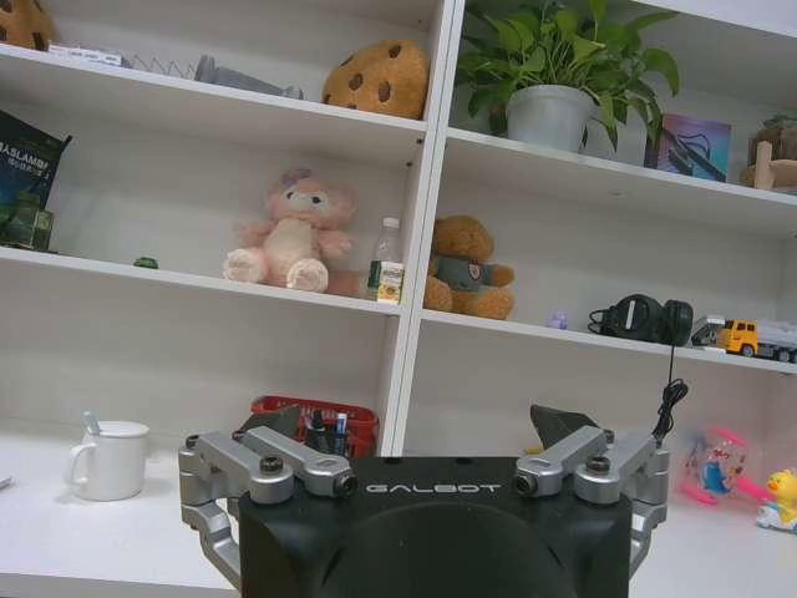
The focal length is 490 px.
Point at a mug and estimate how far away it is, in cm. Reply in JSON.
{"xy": [110, 459], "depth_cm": 67.5}
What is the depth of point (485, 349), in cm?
112.9
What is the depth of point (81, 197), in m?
1.04
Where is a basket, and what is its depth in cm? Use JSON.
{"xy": [319, 422], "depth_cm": 84.3}
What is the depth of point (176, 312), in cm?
104.8
